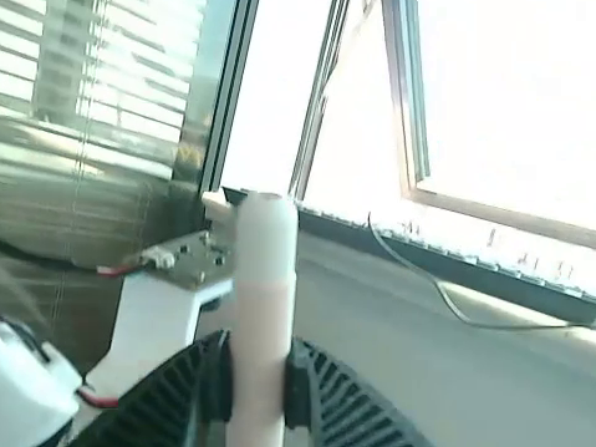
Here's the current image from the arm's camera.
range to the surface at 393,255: 0.54 m
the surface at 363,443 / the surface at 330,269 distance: 0.57 m
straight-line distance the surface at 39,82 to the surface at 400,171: 0.66 m
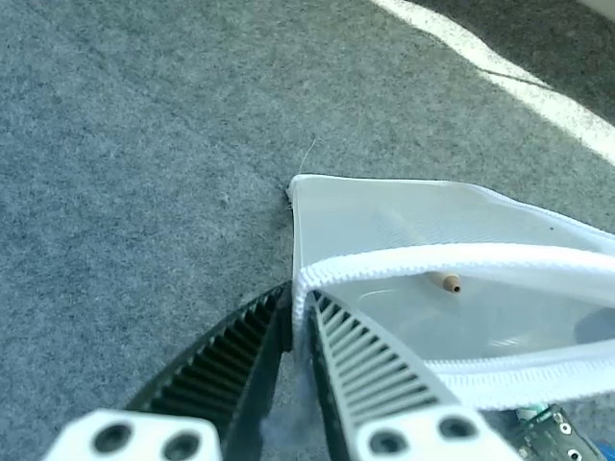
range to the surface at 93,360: 0.28 m
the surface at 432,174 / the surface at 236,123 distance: 0.16 m
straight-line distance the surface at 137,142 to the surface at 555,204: 0.32 m
